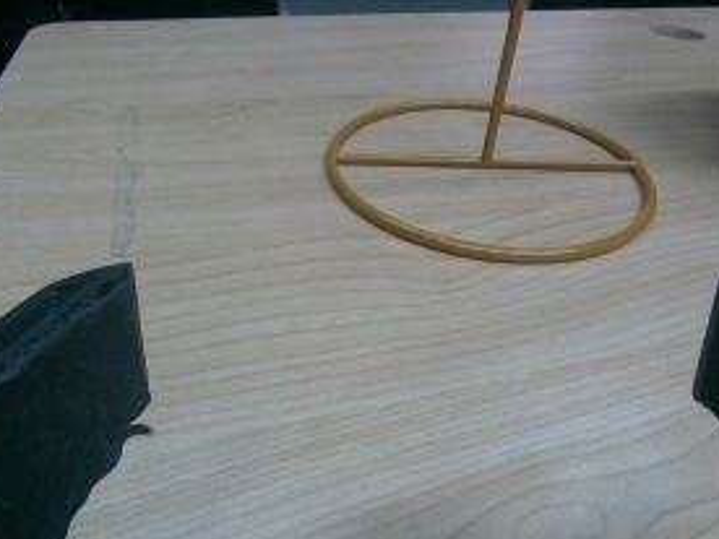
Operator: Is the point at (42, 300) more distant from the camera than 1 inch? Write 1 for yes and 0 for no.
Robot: 1
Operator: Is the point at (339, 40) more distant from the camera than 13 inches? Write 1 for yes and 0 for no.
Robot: 1
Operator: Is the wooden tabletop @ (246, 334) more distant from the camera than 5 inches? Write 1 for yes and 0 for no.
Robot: 1
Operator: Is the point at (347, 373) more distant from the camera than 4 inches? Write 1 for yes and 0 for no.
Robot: 1
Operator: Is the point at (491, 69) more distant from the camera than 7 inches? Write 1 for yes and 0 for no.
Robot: 1
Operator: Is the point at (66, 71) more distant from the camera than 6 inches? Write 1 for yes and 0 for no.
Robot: 1
